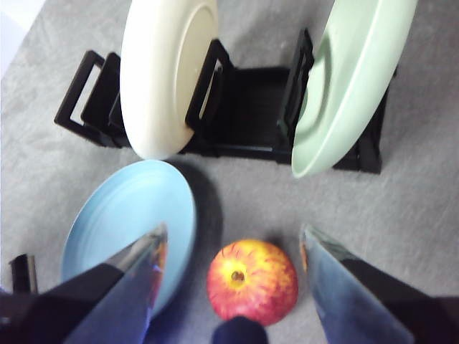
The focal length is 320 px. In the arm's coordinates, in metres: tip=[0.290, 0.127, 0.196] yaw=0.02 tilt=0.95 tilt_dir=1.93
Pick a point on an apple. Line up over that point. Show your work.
Apple: at (252, 279)
Going straight down, the gripper lands at: (322, 293)
Error right in the picture: about -0.040 m
Error up in the picture: about 0.004 m
Picture right, in the arm's axes = (cos(yaw), sin(yaw)) = (cos(0.02), sin(0.02)) = (1.000, 0.020)
Picture up, in the arm's axes = (-sin(yaw), cos(yaw)) = (-0.020, 1.000)
Move = error right * picture right + error up * picture up = -0.040 * (1.000, 0.020) + 0.004 * (-0.020, 1.000) = (-0.040, 0.003) m
New position = tip + move = (0.290, 0.127) + (-0.040, 0.003) = (0.250, 0.130) m
Length of the move = sqrt((-0.040)^2 + 0.003^2) = 0.040 m
Lined up before the move (within 0.02 m)? 0.040 >= 0.02, so no
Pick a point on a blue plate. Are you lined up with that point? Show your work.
Blue plate: at (147, 193)
Going straight down, the gripper lands at: (322, 293)
Error right in the picture: about -0.203 m
Error up in the picture: about 0.129 m
Picture right, in the arm's axes = (cos(yaw), sin(yaw)) = (cos(0.02), sin(0.02)) = (1.000, 0.020)
Picture up, in the arm's axes = (-sin(yaw), cos(yaw)) = (-0.020, 1.000)
Move = error right * picture right + error up * picture up = -0.203 * (1.000, 0.020) + 0.129 * (-0.020, 1.000) = (-0.206, 0.125) m
New position = tip + move = (0.290, 0.127) + (-0.206, 0.125) = (0.084, 0.252) m
Length of the move = sqrt((-0.206)^2 + 0.125^2) = 0.241 m
Lined up (within 0.02 m)? 0.241 >= 0.02, so no
